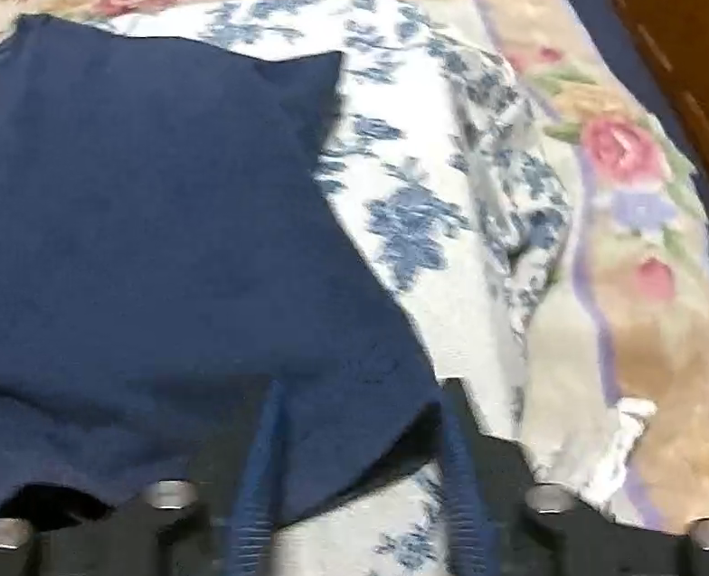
range to the surface at (671, 141) - 24in
range to the surface at (344, 380) - 5in
range to the surface at (294, 344) - 5in
range to the surface at (368, 405) - 5in
range to the surface at (458, 250) - 6in
range to the surface at (573, 445) - 13in
direct distance the surface at (458, 250)–the surface at (573, 445) - 10in
